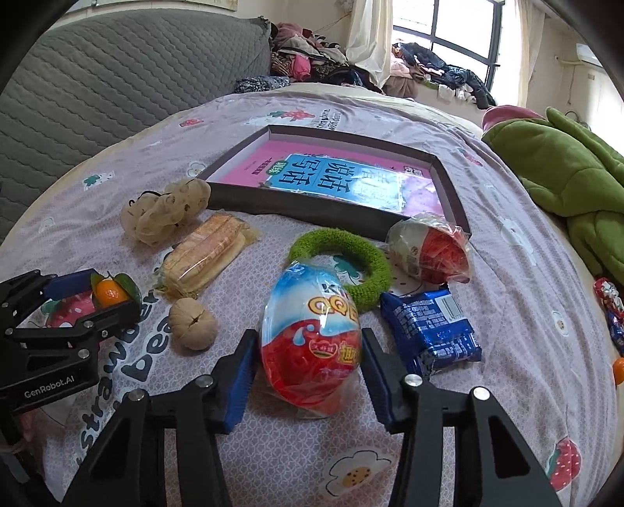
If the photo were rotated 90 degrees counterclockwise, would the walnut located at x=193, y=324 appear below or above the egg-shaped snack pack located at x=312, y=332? below
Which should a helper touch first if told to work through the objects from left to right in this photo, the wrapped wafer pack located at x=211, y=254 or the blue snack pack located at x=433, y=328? the wrapped wafer pack
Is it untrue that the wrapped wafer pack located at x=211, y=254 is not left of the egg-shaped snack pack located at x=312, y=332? yes
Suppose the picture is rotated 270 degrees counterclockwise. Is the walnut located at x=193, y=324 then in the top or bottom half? top
